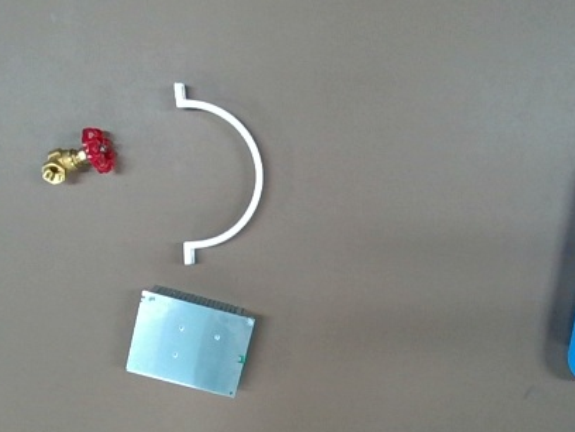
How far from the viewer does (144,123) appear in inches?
24.34

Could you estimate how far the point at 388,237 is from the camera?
638 millimetres

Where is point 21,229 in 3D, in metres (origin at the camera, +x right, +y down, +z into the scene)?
(-0.313, 0.015, 0.625)

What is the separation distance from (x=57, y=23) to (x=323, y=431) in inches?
22.25

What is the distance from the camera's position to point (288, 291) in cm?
64.0

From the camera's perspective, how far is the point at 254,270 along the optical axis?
0.637 metres

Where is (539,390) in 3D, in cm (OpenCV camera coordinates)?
(30.5, 21.2, 66.1)

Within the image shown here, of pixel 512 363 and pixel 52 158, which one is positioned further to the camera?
pixel 512 363

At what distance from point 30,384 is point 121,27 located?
43.7 centimetres

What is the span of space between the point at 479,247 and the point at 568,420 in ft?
0.810

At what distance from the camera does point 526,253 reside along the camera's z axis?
0.644 meters

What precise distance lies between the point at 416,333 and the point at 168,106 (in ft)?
1.279

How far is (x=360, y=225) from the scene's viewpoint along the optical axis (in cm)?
63.5

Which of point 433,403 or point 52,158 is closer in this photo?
point 52,158

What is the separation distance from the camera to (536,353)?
656 millimetres

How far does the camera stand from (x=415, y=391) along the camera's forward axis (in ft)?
2.154

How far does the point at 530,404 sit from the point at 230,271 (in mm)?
400

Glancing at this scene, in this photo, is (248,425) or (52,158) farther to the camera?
(248,425)

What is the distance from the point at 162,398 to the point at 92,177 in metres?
0.280

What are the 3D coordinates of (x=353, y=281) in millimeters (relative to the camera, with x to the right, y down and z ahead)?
(76, 77, 641)

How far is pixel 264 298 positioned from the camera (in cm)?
64.0
